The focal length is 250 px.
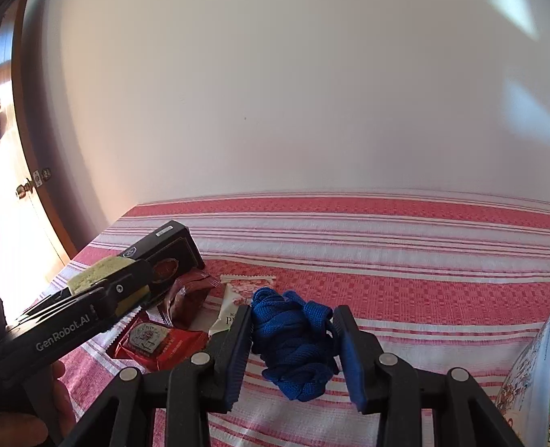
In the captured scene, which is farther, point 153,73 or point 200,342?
point 153,73

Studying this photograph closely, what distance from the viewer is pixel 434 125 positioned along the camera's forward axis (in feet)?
0.948

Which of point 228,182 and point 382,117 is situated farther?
point 228,182

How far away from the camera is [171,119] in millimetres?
423

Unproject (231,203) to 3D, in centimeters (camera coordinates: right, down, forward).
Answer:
(-7.5, -3.5, 42.4)

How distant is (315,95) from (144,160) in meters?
0.391

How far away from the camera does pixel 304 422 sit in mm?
108

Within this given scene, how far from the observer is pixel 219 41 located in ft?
1.053

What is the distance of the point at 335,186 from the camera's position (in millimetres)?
394

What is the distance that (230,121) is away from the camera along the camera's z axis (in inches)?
15.50

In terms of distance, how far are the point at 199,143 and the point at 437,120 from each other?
0.400 meters

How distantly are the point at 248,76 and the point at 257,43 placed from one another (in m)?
0.059

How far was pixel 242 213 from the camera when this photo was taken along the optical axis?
0.373m

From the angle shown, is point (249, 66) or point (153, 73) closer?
point (249, 66)

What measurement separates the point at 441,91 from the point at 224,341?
1.268 ft

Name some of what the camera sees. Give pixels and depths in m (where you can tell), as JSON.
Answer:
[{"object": "white sweet wrapper", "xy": [235, 300]}, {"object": "red snack packet", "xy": [156, 343], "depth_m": 0.157}]

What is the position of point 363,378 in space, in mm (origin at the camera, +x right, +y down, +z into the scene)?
(28, 49, 65)

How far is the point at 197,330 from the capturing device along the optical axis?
0.610 feet
